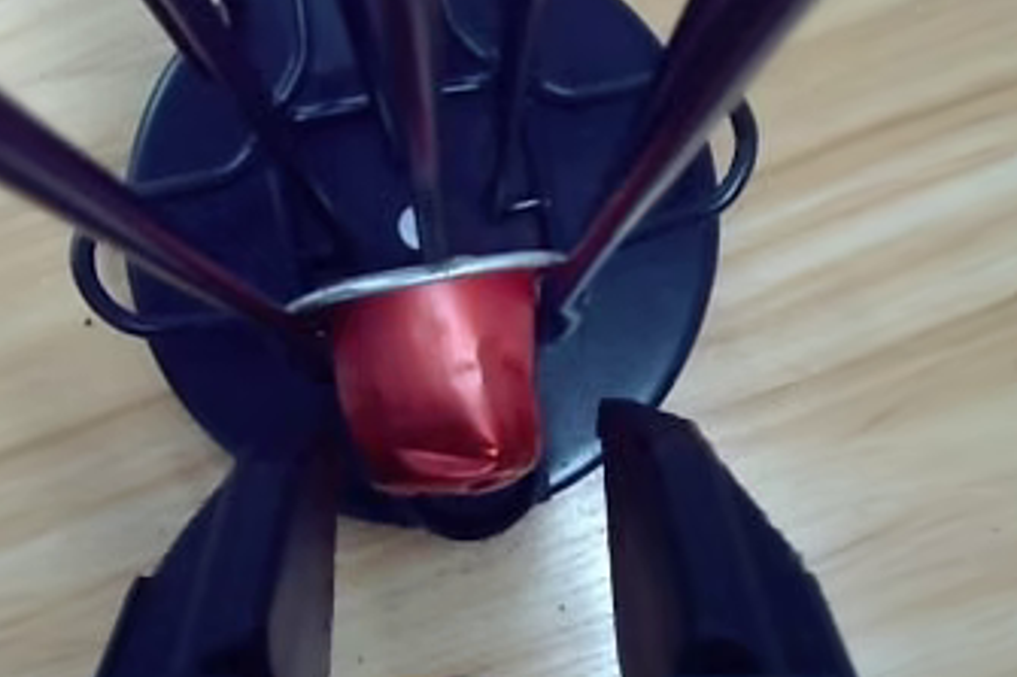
Determine the physical width of the red capsule. Report lengths in cm. Just the number.
2.5
